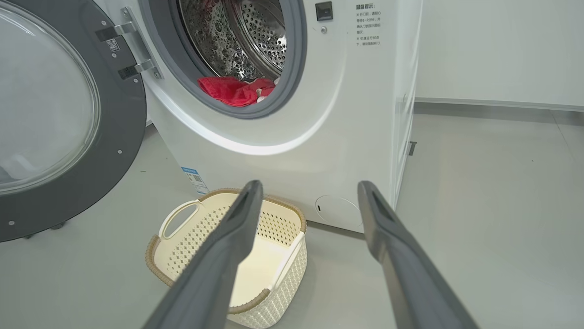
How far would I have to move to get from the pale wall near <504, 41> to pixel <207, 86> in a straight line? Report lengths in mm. Around 788 mm.
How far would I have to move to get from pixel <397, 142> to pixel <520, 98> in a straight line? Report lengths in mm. Around 639 mm.
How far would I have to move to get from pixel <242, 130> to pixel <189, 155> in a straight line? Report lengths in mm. Around 194 mm.
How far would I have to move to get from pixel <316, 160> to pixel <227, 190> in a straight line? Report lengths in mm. Around 224 mm.
